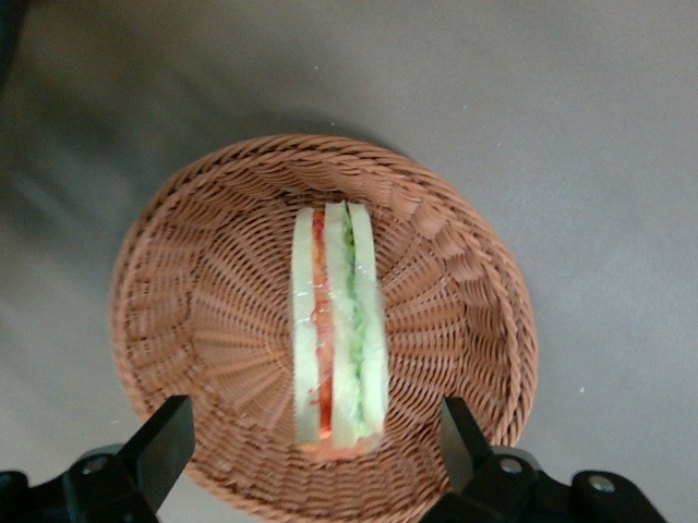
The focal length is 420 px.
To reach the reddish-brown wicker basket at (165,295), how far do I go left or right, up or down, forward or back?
Left by 12.8 cm, up by 0.5 cm, forward by 15.8 cm
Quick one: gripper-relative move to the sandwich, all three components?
Right by 0.4 cm, up by 0.9 cm, forward by 6.6 cm
